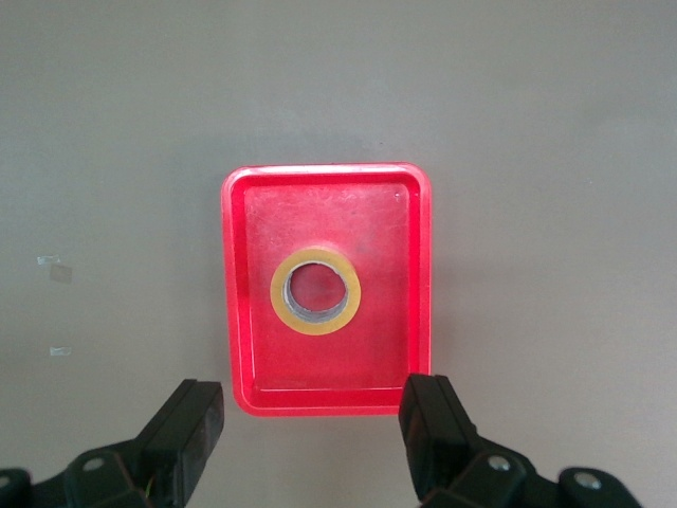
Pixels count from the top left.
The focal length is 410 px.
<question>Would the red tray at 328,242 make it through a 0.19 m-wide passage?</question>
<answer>no</answer>
